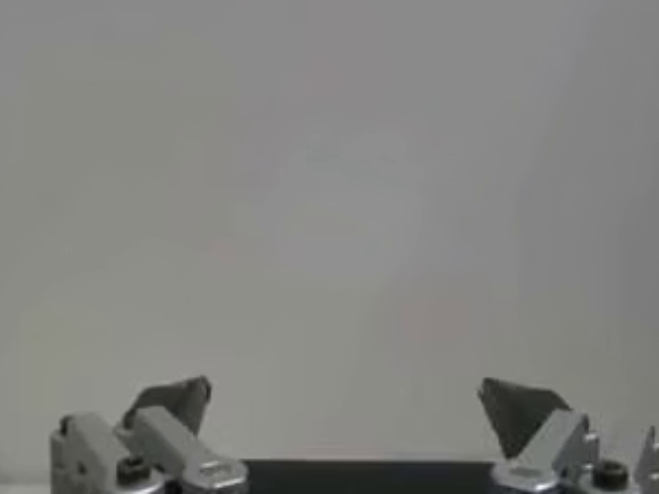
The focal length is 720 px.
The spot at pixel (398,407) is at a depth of 61.0 centimetres.
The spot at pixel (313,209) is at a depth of 58.3 centimetres.
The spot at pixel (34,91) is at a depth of 57.5 centimetres.
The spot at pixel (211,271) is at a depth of 59.3 centimetres.
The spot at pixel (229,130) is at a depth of 57.4 centimetres.
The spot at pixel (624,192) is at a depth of 57.5 centimetres.
